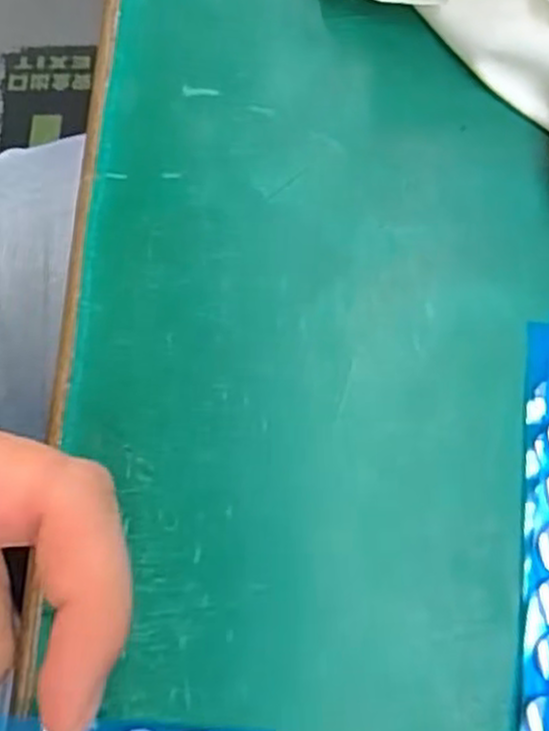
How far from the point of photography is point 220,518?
0.586 feet

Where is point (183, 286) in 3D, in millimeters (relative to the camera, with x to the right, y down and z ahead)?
(-22, -20, 189)

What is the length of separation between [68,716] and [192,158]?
12.5cm

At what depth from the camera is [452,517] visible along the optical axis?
17.6 cm

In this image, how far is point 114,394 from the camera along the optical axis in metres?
0.18

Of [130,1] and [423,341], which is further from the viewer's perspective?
[130,1]

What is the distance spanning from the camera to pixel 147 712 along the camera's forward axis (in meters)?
0.17

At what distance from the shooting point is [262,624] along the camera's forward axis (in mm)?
174

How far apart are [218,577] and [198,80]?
0.13 metres

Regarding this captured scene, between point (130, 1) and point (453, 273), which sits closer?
point (453, 273)

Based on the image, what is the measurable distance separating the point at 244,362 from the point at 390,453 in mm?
40

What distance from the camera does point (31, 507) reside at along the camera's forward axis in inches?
5.88

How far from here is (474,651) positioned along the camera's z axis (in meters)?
0.17

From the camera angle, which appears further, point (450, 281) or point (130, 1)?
point (130, 1)

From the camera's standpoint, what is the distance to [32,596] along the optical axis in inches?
7.01

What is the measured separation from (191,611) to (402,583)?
0.149ft

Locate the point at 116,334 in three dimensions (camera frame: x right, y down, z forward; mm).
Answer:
(-38, -9, 187)

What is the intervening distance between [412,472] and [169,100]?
116 millimetres

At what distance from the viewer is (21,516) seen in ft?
0.49

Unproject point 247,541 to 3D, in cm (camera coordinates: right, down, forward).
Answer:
(-0.5, 3.7, 17.7)

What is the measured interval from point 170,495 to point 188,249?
0.06 meters
